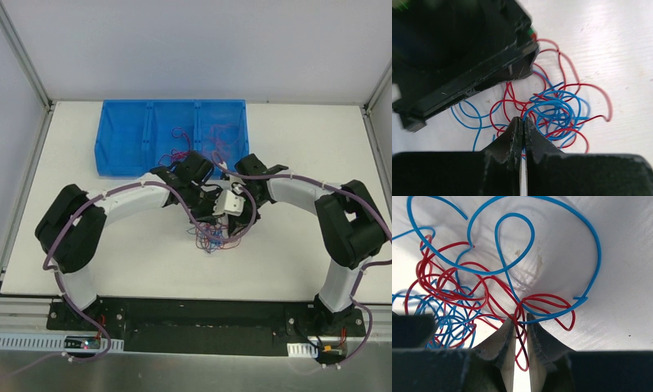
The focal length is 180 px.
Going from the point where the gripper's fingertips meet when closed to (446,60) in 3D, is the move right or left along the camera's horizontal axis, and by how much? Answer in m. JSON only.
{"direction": "left", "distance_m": 0.041}

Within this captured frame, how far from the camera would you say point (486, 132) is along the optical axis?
0.726ft

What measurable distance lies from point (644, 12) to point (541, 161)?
228 millimetres

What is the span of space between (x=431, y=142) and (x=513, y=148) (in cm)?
18.9

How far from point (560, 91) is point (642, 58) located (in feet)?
0.327

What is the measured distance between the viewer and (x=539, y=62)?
0.675 ft

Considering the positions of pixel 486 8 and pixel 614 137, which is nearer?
pixel 486 8

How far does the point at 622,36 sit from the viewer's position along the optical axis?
7.67 inches

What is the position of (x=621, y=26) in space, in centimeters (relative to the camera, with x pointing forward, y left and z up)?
(19.4, -11.0, 8.0)

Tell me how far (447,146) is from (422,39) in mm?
184

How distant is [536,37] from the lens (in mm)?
110

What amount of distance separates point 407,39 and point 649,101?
0.236 meters

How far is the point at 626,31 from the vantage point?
19.4cm

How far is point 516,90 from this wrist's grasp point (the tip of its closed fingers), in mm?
69

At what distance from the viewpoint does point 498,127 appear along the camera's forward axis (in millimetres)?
219

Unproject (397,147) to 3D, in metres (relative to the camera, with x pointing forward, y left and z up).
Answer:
(0.233, 0.165, -0.065)

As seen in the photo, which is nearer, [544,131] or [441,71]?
[441,71]

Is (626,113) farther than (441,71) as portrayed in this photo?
Yes

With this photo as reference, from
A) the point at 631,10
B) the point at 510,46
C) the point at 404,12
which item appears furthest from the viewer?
the point at 631,10

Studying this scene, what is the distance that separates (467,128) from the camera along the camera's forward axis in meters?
0.221

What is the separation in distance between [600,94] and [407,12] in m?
0.195

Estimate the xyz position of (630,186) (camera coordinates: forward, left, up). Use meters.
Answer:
(0.029, -0.018, -0.015)

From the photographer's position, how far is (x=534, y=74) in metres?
0.208

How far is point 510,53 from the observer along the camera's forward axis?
101mm

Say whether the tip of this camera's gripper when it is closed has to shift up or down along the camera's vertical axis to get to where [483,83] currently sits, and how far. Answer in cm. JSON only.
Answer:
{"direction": "up", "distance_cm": 3.2}

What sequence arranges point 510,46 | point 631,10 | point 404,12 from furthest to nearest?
point 631,10, point 510,46, point 404,12

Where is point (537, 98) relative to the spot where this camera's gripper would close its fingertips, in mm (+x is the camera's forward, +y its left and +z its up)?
(60, -16, 19)
